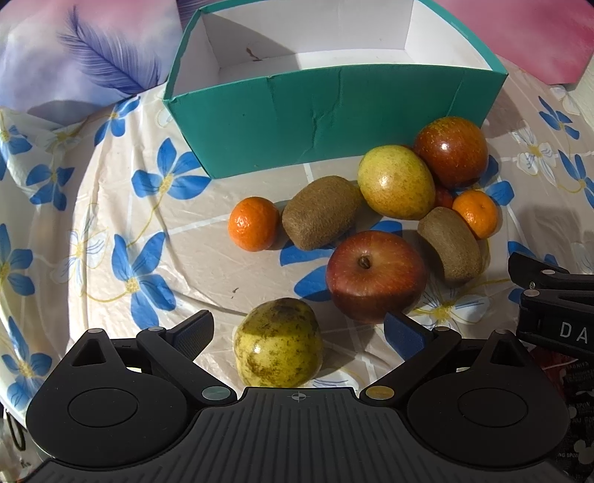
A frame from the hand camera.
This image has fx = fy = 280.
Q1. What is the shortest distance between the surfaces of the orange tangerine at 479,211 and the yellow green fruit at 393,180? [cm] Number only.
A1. 3

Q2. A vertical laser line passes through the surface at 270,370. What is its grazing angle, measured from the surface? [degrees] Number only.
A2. 62

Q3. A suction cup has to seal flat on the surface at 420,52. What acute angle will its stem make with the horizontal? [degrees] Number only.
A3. 2

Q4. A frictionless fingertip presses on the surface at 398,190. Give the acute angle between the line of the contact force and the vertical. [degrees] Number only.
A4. 41

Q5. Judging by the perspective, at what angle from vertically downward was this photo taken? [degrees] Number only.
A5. 21

